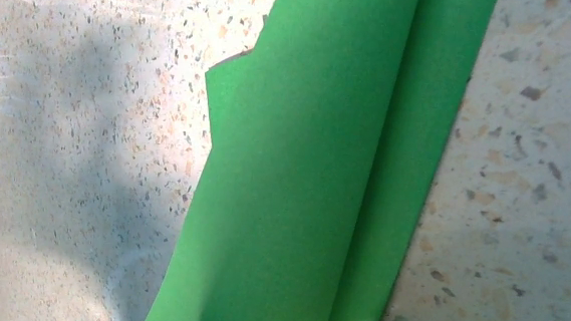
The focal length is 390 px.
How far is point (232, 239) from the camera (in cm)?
8.3
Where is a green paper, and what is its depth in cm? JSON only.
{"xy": [254, 275], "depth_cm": 8.4}
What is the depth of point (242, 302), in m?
0.087
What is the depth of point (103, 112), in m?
0.183
